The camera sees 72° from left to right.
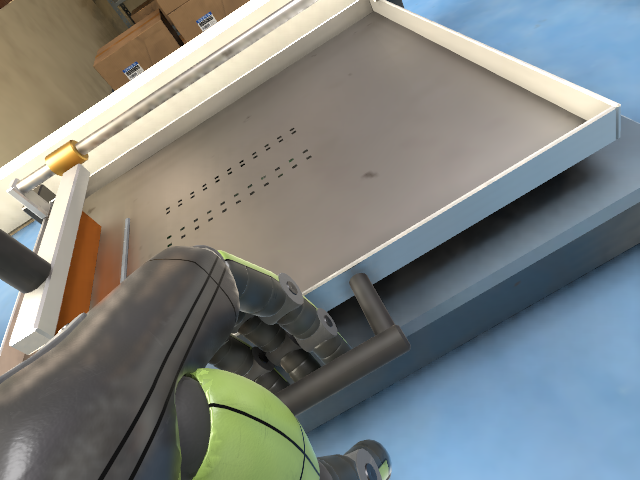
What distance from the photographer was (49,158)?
39.7 cm

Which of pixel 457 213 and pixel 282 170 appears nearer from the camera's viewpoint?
pixel 457 213

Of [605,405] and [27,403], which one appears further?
[605,405]

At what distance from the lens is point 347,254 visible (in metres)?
0.235

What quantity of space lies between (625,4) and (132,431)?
0.461 m

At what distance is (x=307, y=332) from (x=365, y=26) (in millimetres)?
336

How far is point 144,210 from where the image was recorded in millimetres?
378

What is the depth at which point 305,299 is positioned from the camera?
0.609 feet

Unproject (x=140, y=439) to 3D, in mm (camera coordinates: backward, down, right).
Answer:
(-75, 34, -31)

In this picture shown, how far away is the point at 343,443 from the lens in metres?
0.235

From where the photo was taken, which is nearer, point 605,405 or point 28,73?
point 605,405

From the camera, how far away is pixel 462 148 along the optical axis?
247mm

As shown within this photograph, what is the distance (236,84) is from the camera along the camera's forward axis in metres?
0.434

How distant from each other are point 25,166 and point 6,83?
2.356 m

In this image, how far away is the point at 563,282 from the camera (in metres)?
0.229

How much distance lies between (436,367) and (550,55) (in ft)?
0.931

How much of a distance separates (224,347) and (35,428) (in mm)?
124

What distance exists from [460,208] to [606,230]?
0.075 metres

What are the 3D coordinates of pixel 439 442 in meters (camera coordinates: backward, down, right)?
(-0.214, 0.098, 0.058)

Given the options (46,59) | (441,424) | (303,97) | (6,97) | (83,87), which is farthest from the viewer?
(83,87)

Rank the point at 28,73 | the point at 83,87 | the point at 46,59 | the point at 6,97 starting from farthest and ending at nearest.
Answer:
the point at 83,87
the point at 46,59
the point at 28,73
the point at 6,97

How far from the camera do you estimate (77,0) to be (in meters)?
4.576

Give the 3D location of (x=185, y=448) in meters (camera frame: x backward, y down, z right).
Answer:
(-0.087, 0.041, -0.026)
